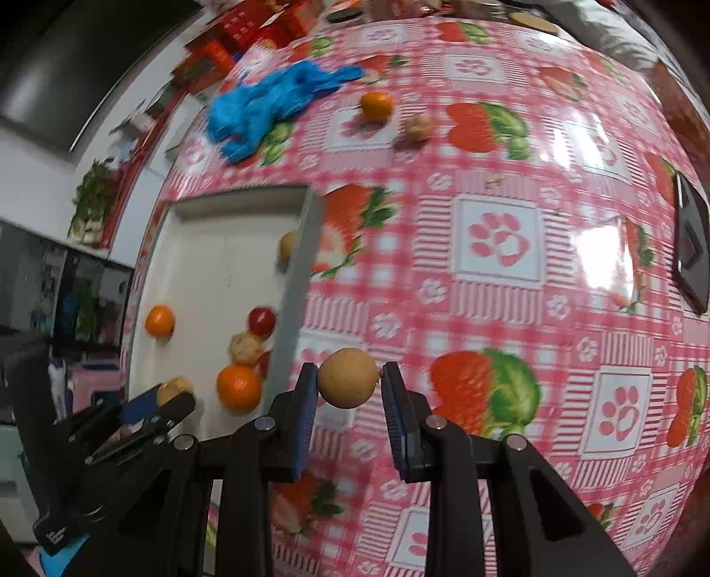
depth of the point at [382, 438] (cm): 17.7
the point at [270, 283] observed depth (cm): 22.7
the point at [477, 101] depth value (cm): 20.0
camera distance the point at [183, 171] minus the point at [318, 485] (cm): 10.7
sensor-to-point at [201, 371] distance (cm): 23.6
